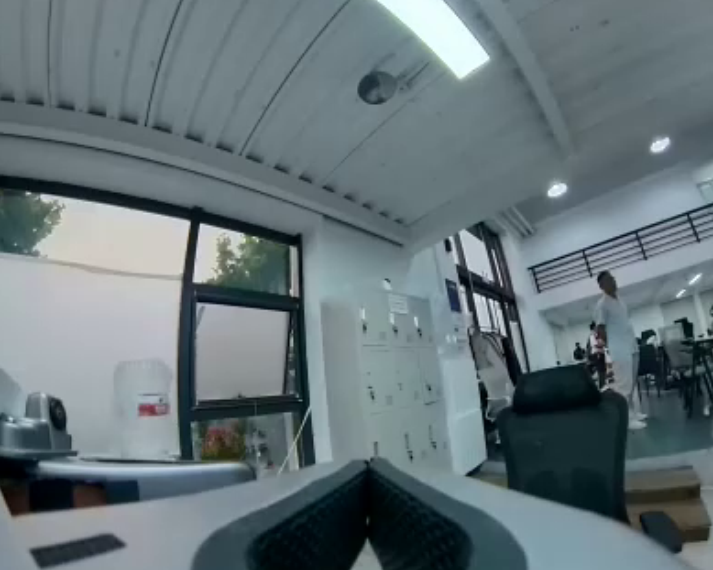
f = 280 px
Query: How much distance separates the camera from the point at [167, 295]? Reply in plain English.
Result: The point at [167, 295] is at a depth of 174 centimeters.
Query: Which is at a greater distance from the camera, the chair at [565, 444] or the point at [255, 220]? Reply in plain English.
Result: Between the chair at [565, 444] and the point at [255, 220], the one lying at greater depth is the point at [255, 220].
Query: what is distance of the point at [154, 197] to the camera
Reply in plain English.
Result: The depth of the point at [154, 197] is 182 centimeters.
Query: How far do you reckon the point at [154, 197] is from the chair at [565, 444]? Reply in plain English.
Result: The distance separating the point at [154, 197] and the chair at [565, 444] is roughly 281 centimeters.
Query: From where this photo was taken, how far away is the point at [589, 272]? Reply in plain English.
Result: The point at [589, 272] has a depth from the camera of 459 centimeters.
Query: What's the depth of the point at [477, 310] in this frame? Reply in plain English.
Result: Seen from the camera, the point at [477, 310] lies at a depth of 453 centimeters.
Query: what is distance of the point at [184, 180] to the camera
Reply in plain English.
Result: The camera is separated from the point at [184, 180] by 178 centimeters.
